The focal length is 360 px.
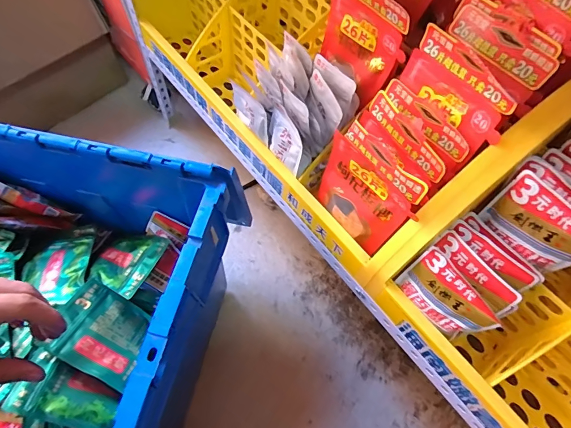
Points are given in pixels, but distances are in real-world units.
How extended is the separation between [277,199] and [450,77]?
0.937 feet

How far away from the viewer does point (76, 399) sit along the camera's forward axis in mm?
397

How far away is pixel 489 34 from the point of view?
407 millimetres

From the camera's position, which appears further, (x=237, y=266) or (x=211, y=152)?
(x=211, y=152)

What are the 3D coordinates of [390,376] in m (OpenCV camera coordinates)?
(0.188, 0.293, 0.653)

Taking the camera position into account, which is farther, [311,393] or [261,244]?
[261,244]

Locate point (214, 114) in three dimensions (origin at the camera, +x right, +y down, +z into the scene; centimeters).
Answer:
(-11.9, -16.7, 61.0)

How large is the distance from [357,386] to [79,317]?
0.46 m

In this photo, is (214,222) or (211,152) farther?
(211,152)

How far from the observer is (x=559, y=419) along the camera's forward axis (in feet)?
1.46

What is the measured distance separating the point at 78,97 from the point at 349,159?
92.3 cm

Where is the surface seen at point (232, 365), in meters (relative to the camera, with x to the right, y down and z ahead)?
(-0.092, 0.262, 0.627)

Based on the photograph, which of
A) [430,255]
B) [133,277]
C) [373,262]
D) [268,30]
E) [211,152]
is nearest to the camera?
[430,255]

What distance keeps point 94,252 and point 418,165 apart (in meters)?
0.48

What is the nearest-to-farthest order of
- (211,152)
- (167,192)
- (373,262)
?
(373,262) < (167,192) < (211,152)

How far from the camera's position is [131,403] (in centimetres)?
31.0

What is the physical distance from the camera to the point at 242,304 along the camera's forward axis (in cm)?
67.7

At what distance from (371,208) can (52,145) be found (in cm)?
38.7

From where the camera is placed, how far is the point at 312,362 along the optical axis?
65.1 centimetres

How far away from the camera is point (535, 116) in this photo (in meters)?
0.37

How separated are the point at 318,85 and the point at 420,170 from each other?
6.57 inches

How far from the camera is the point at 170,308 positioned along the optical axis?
1.131 feet

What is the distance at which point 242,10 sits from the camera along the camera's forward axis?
0.64 metres
